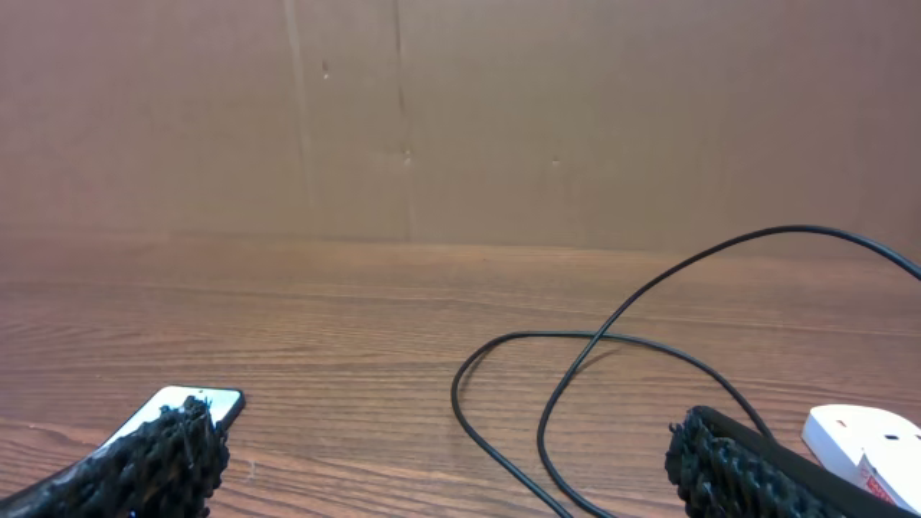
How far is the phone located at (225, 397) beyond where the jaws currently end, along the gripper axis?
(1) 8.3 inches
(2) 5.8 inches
1
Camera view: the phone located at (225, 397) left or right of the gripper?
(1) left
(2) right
1
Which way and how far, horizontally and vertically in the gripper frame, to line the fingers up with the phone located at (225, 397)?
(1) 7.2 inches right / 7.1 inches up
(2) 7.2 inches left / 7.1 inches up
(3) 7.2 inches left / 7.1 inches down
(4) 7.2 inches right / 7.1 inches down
3
